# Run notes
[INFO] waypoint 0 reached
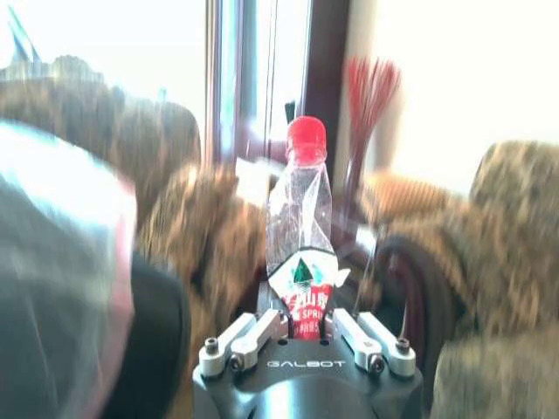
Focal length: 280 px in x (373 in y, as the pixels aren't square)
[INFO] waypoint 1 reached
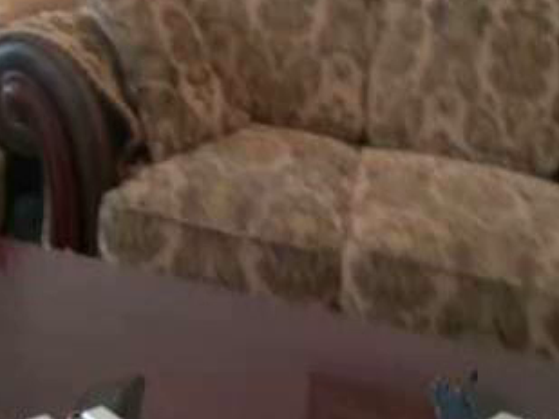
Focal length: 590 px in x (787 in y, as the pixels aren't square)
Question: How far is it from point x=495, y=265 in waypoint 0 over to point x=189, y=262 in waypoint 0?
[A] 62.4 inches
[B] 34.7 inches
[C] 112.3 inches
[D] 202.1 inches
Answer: [B] 34.7 inches

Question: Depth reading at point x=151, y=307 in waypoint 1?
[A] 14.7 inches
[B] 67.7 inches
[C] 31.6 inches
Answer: [C] 31.6 inches

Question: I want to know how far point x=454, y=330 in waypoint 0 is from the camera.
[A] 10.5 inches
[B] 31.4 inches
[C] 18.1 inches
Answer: [B] 31.4 inches

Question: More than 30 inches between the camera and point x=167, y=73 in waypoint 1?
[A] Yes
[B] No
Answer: [A] Yes

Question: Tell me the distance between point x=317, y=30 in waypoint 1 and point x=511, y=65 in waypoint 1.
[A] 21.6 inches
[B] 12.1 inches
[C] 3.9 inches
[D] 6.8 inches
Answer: [A] 21.6 inches

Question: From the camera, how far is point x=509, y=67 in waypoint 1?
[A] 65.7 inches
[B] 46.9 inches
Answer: [A] 65.7 inches

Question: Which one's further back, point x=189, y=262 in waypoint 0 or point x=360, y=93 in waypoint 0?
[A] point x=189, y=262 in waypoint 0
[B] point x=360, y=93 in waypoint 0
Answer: [B] point x=360, y=93 in waypoint 0

